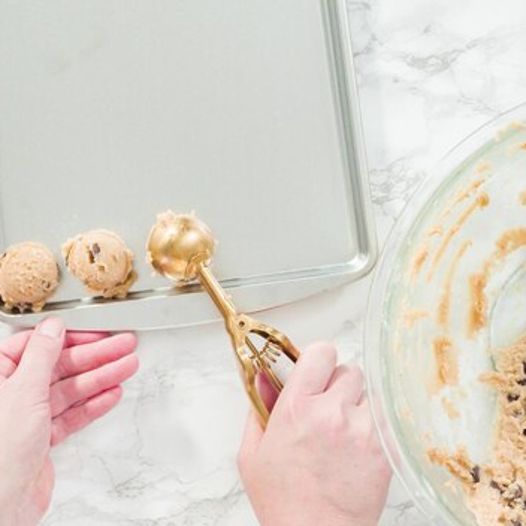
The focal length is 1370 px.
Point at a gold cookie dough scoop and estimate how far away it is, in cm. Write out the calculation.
Pixel: (245, 332)
Edge pixels: (160, 214), (281, 389)
Size in pixels = sqrt((281 - 160)^2 + (389 - 214)^2) = 213 px
True size ≈ 13.0 cm
Depth = focal length * true size / size in pixels = 1370 * 13.0 / 213 = 83.6 cm
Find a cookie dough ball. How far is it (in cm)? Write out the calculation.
Pixel: (100, 262)
Edge pixels: (69, 239), (129, 287)
Size in pixels = sqrt((129 - 69)^2 + (287 - 239)^2) = 77 px
True size ≈ 4.7 cm
Depth = focal length * true size / size in pixels = 1370 * 4.7 / 77 = 83.6 cm
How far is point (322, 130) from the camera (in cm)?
85.4
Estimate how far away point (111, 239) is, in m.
0.844
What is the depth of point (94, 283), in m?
0.841
